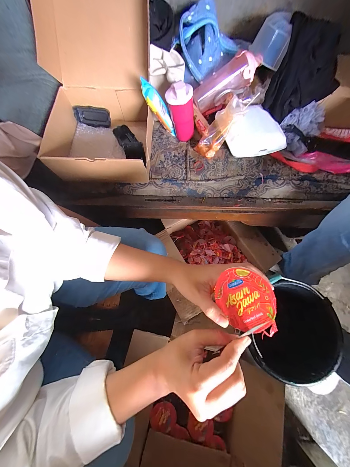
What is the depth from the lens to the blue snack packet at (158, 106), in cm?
49.1
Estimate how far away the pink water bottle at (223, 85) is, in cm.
53.4
